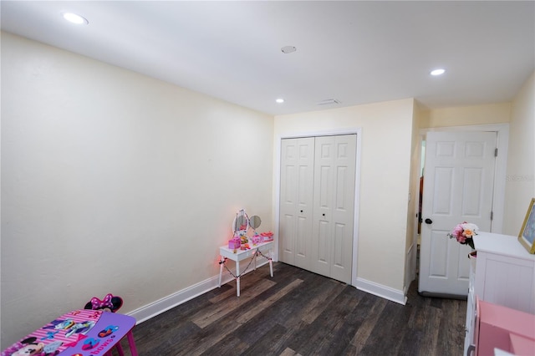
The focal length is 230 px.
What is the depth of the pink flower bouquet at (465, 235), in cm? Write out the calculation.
Edge pixels: (448, 234), (474, 245)
True size ≈ 20.5 cm
Size in the image = √((474 - 448)² + (245 - 234)²) = 28 px
Distance = focal length × true size / size in the image = 230 × 20.5 / 28 = 168.4 cm
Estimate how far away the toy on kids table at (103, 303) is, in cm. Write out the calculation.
Edge pixels: (87, 302), (122, 306)
True size ≈ 28.5 cm
Size in the image = √((122 - 87)² + (306 - 302)²) = 35 px
Distance = focal length × true size / size in the image = 230 × 28.5 / 35 = 187.3 cm
